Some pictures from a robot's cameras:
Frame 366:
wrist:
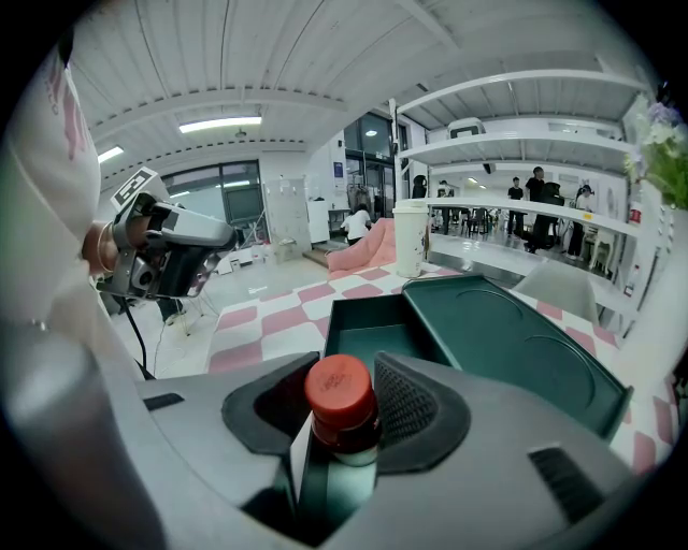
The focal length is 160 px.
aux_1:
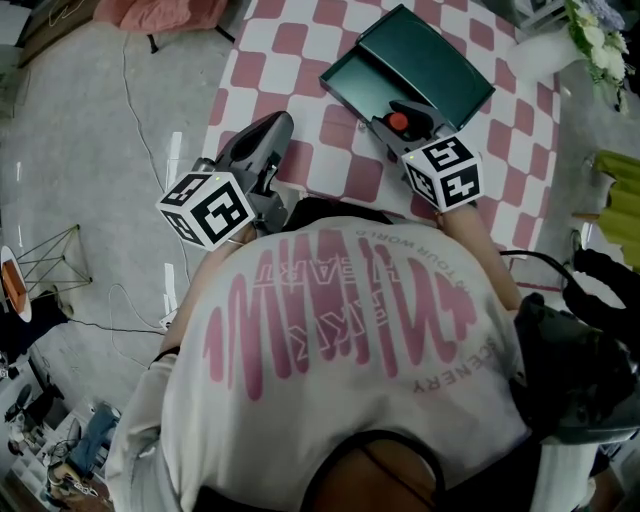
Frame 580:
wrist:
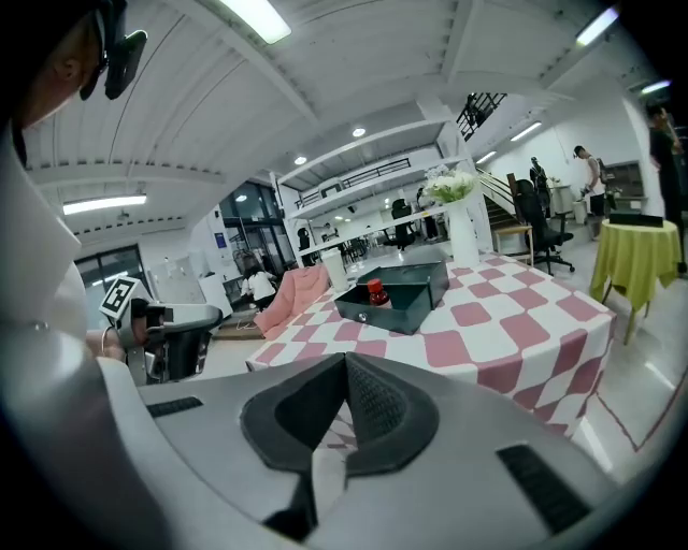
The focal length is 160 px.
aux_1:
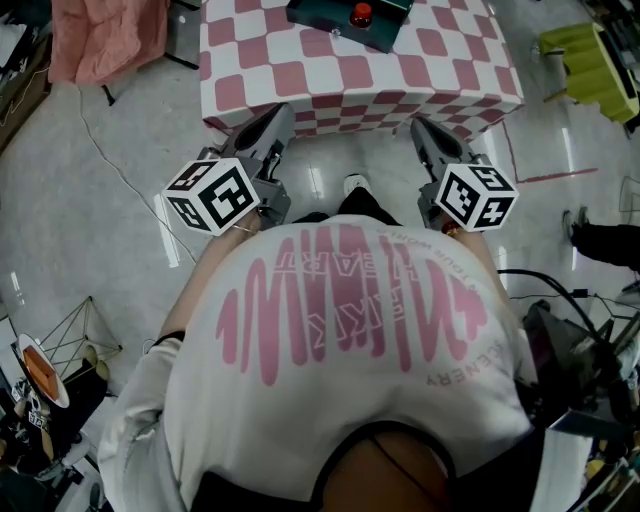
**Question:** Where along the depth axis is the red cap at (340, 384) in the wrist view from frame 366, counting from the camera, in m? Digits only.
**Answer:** 0.08

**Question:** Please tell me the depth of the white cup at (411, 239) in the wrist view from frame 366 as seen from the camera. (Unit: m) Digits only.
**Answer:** 0.37

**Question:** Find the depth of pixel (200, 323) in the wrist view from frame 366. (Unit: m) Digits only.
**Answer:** 1.58

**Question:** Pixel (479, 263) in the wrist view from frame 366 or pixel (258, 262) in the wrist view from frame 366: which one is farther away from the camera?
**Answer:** pixel (258, 262) in the wrist view from frame 366

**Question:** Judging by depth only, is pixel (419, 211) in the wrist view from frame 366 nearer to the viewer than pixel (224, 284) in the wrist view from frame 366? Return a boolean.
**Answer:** true

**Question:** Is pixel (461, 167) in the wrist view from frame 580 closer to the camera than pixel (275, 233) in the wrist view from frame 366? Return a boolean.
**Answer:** true

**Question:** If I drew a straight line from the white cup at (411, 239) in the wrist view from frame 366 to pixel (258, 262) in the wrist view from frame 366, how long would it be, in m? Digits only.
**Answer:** 4.02

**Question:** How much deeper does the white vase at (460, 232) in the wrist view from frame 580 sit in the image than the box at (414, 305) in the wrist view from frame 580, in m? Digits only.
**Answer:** 0.19

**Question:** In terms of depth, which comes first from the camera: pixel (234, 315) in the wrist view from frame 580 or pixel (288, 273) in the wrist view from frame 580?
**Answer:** pixel (288, 273) in the wrist view from frame 580

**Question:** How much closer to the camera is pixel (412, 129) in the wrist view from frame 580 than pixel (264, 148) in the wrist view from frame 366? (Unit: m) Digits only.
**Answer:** 1.81

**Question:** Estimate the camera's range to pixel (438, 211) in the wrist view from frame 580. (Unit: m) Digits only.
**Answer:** 1.29

